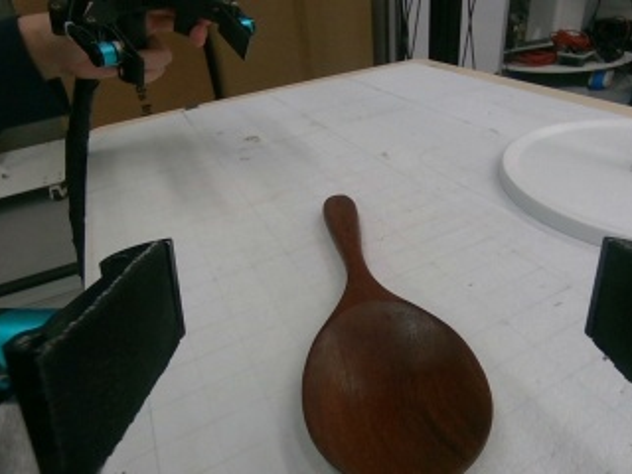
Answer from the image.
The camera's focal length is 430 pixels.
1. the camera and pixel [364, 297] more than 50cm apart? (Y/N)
N
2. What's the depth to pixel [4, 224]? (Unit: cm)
183.3cm
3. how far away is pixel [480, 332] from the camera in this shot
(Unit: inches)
8.1in
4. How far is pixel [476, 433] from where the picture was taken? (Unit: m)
0.148m
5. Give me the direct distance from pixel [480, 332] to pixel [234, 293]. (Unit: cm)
13.9cm
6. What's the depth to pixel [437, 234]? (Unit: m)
0.281m
